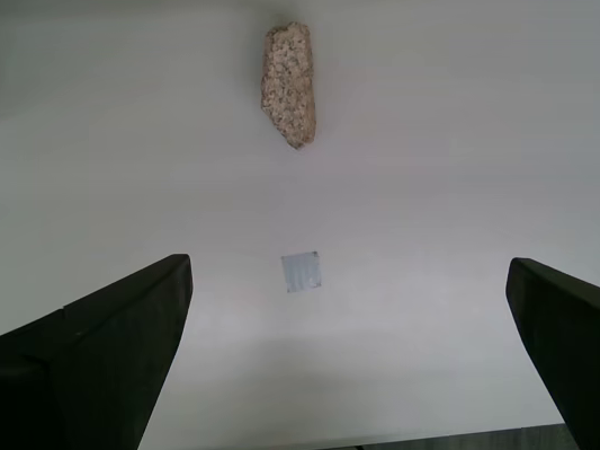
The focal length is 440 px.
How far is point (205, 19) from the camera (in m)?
0.257
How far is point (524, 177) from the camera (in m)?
0.292
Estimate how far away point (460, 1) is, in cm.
26.9
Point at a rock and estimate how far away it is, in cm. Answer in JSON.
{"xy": [288, 99], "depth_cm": 23.7}
